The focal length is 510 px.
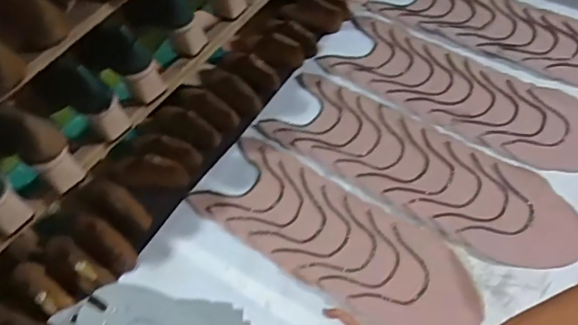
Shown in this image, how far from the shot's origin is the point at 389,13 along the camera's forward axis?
104.6cm

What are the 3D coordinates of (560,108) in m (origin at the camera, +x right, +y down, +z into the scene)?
(0.465, -0.093, 0.863)

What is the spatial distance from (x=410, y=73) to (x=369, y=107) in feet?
0.378

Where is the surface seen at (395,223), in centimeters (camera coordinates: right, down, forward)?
(16.1, 9.2, 76.8)

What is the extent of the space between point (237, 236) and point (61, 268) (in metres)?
0.254

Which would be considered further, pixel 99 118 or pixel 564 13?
pixel 564 13

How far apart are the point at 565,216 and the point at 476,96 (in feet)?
0.847

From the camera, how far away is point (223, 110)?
0.896 metres

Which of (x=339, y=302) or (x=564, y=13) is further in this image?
(x=564, y=13)

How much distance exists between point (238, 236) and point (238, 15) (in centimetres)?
40.9

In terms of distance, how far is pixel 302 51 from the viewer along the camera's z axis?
3.249 ft

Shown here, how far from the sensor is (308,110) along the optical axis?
919mm

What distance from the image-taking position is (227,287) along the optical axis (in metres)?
0.749

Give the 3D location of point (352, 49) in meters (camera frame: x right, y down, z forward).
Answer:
(0.123, -0.218, 0.992)

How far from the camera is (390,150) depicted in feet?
2.781

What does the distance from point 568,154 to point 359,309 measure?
1.412 feet

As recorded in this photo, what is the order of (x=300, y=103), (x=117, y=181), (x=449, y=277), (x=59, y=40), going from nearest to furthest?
1. (x=59, y=40)
2. (x=449, y=277)
3. (x=117, y=181)
4. (x=300, y=103)

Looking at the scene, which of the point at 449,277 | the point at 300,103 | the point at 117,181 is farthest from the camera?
the point at 300,103

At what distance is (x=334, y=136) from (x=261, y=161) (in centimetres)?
13.3

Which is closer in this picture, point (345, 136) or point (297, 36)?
point (345, 136)

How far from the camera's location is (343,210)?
31.37 inches

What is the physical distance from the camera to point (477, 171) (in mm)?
806

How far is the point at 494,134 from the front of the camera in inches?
33.35
